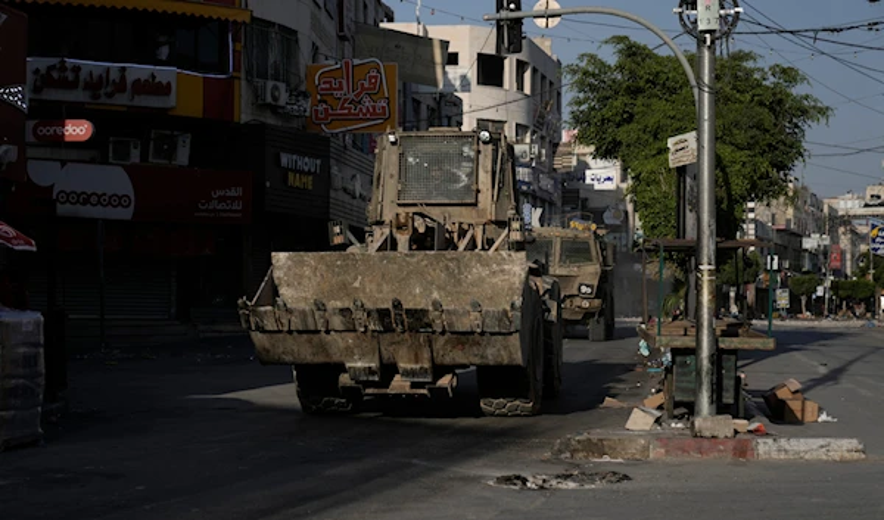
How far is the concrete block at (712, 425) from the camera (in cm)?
1156.2
